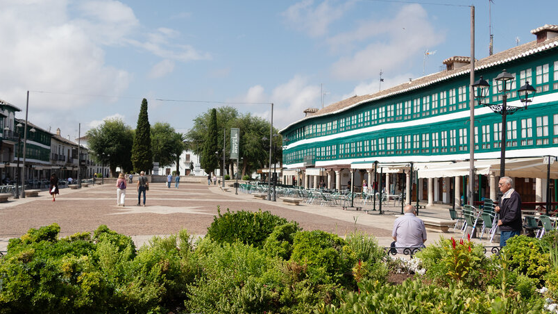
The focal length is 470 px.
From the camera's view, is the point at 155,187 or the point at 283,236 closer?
the point at 283,236

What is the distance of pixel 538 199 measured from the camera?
25337 mm

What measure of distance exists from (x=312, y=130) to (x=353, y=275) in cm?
5163

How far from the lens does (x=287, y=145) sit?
6872 centimetres

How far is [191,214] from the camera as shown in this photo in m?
18.9

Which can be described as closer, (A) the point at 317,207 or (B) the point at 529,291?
(B) the point at 529,291

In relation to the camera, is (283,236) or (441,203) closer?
(283,236)

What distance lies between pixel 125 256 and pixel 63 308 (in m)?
1.69

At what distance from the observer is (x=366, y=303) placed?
2502 mm

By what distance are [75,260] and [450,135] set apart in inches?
1213

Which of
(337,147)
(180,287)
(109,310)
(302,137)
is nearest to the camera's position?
(109,310)

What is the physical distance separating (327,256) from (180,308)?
5.96 feet

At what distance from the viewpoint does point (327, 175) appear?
174 ft

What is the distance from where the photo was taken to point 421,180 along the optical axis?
124 ft

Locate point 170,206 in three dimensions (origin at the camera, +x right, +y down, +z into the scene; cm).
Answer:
(-535, 245, 2315)

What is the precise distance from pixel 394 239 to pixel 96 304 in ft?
18.5

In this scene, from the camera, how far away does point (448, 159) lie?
32.0m

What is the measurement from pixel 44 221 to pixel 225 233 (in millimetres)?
10590

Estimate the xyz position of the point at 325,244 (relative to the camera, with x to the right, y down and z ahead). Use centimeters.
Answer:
(55, 105, 569)

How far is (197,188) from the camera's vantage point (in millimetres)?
54167

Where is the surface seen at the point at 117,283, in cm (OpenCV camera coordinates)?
(-175, 137, 508)

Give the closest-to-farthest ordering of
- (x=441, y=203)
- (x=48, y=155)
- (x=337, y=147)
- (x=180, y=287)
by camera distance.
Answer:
(x=180, y=287) < (x=441, y=203) < (x=337, y=147) < (x=48, y=155)

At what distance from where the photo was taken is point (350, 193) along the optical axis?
98.1ft
